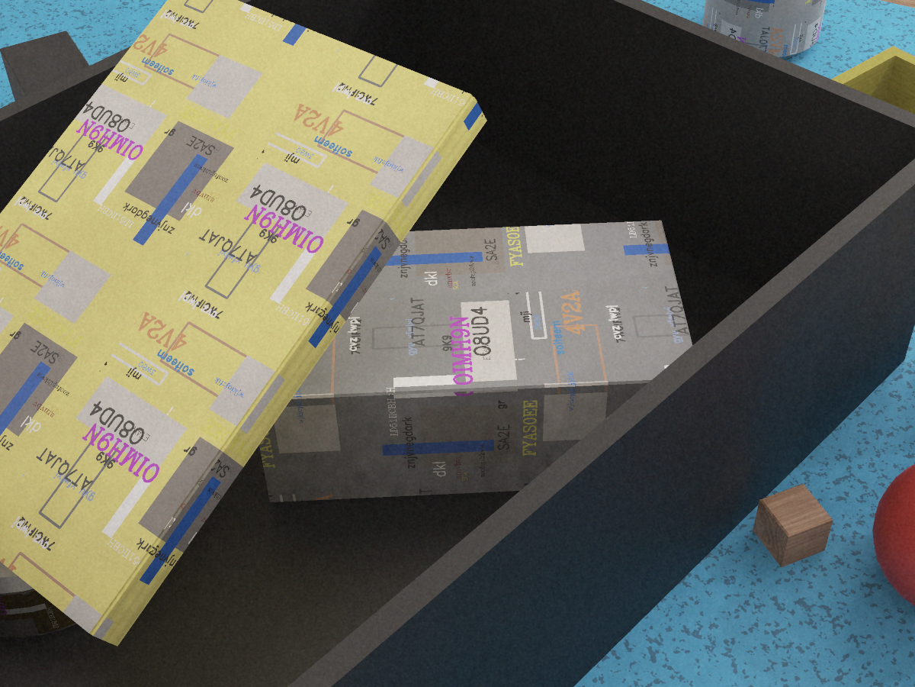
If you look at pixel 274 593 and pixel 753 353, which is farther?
pixel 274 593

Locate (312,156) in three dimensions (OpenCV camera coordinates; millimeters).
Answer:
(-52, -67, 470)

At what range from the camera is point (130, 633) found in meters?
0.491

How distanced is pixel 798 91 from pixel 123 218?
27.7cm

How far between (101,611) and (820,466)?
0.295m

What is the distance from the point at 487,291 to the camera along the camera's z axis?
0.534 metres

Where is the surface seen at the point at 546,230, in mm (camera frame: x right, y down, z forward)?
(38, -48, 562)

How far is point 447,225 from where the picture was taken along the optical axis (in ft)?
2.178

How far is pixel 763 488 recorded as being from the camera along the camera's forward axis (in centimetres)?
52.7

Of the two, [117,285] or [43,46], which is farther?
[43,46]

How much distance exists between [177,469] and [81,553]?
41mm

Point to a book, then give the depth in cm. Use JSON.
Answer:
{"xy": [191, 282], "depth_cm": 46.3}

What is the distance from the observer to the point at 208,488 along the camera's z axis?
16.99 inches

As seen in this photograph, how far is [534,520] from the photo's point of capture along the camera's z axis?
1.251ft

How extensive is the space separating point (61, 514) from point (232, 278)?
9.8 cm

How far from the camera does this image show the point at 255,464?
55.0 cm

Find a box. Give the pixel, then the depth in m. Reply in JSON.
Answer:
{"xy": [479, 361], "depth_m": 0.505}

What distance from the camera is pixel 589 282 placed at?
53.7 cm
